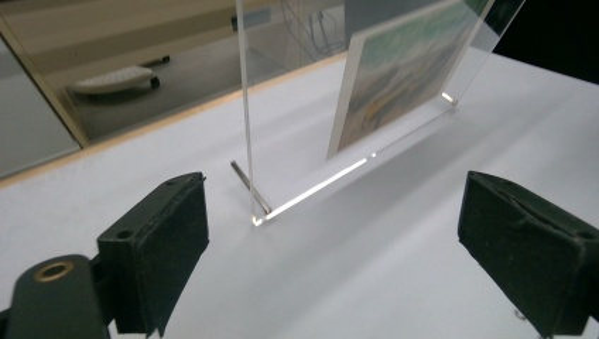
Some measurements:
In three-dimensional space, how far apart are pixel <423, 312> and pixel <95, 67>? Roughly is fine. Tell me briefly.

140 centimeters or so.

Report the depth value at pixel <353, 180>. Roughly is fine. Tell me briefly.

About 34 centimeters from the camera.

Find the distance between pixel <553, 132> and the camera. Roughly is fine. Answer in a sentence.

I'd say 38 centimeters.

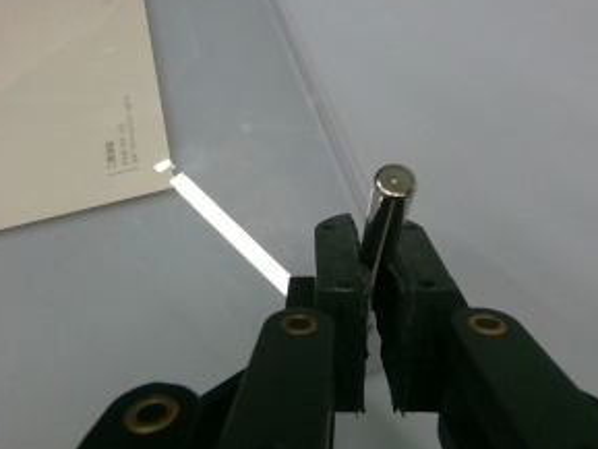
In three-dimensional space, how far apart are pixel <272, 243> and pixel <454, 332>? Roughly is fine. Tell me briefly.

7 centimeters or so.

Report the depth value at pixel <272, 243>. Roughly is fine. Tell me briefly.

About 13 centimeters from the camera.

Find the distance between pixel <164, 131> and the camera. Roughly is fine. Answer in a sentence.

I'd say 15 centimeters.

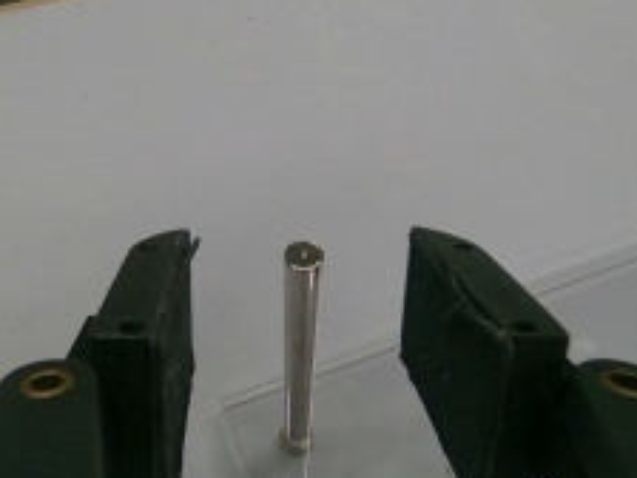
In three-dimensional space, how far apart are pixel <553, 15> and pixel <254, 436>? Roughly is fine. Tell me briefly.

23 centimeters or so.

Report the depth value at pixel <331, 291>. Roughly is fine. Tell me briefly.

About 18 centimeters from the camera.

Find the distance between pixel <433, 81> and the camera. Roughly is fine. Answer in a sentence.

I'd say 25 centimeters.

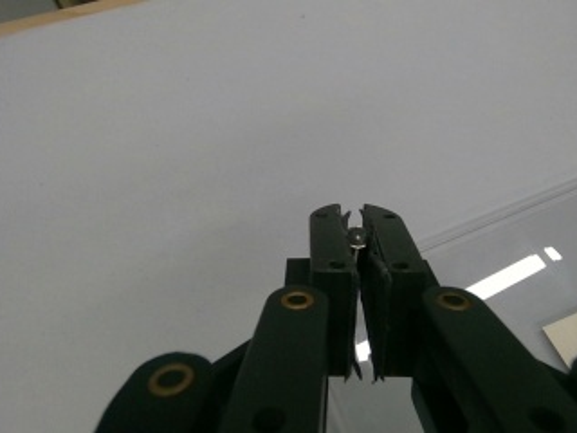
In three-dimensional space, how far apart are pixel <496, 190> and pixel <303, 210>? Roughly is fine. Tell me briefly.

9 centimeters or so.

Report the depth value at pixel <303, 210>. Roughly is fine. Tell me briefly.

About 17 centimeters from the camera.

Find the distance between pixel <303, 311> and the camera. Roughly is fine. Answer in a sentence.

I'd say 7 centimeters.

